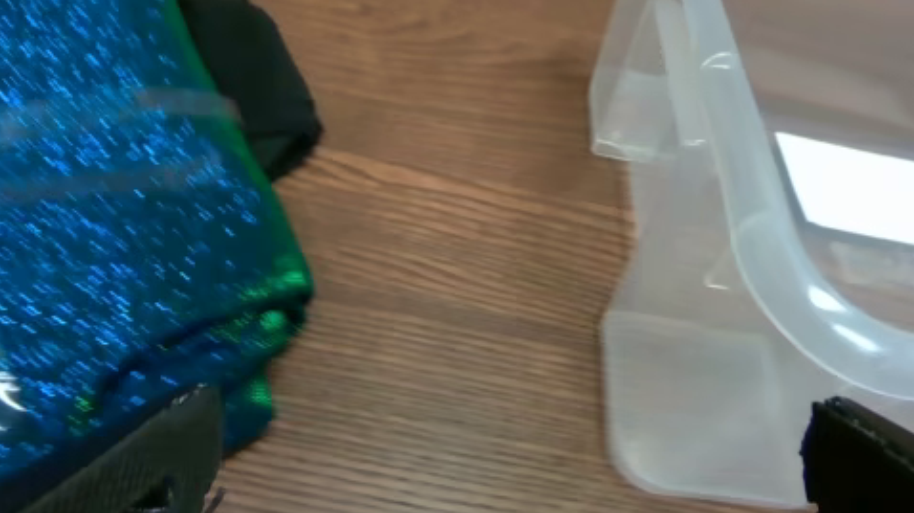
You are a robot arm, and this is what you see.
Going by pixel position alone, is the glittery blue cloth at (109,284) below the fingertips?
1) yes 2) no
2)
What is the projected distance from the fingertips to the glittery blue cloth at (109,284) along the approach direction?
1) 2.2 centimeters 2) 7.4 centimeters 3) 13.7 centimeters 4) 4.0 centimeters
2)
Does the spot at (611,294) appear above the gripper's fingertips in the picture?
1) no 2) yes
2)
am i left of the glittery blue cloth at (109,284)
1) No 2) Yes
1)
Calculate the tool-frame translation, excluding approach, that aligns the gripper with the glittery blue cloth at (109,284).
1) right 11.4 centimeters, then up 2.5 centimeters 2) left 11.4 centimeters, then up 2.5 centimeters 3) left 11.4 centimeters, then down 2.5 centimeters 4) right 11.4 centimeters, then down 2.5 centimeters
3)
